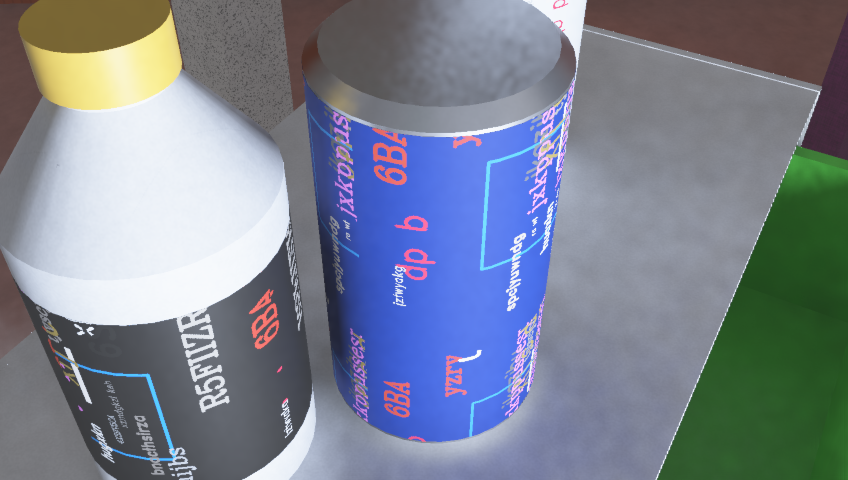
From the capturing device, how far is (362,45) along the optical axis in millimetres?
208

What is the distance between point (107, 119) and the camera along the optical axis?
0.181 meters

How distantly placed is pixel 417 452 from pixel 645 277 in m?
0.112

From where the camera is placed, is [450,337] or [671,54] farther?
[671,54]

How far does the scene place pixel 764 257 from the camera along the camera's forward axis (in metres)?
0.471

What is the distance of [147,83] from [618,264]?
20.1 cm

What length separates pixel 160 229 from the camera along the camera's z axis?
0.186m

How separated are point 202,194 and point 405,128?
1.81 inches

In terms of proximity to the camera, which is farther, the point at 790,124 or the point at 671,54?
the point at 671,54

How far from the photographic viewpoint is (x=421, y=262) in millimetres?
215

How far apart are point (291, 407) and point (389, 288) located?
49 millimetres

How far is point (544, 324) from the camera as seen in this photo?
307mm

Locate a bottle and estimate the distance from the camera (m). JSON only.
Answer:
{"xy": [156, 253], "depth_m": 0.186}

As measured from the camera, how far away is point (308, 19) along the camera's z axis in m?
2.814

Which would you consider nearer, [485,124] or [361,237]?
[485,124]

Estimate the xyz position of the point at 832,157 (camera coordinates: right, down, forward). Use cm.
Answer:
(19.7, -4.0, 42.5)

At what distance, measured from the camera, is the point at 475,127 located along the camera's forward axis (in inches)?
7.46

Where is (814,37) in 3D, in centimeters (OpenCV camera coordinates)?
(121.1, -62.8, 274.1)
